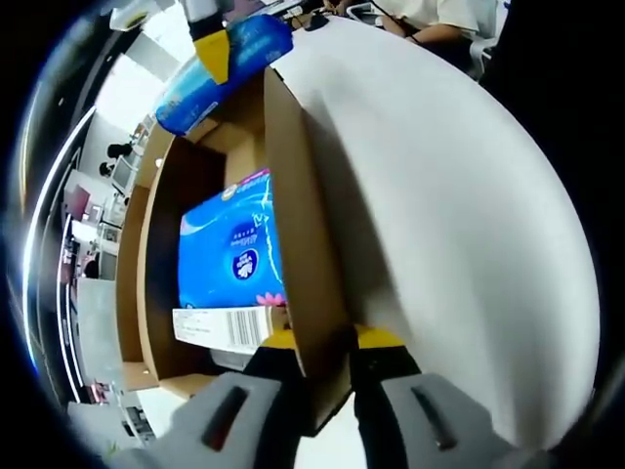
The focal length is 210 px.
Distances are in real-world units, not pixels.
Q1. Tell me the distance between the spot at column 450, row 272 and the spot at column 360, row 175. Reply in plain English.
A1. Looks like 118 mm.

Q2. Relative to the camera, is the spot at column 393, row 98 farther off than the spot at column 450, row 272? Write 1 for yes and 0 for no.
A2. 1

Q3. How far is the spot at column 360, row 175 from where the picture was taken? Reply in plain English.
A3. It's roughly 187 mm from the lens.

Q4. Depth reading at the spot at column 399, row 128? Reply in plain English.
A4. About 181 mm from the camera.

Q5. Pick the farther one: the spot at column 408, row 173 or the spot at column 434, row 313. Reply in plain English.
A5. The farther one is the spot at column 408, row 173.

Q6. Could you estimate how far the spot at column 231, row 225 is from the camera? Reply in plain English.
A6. 151 mm from the camera.

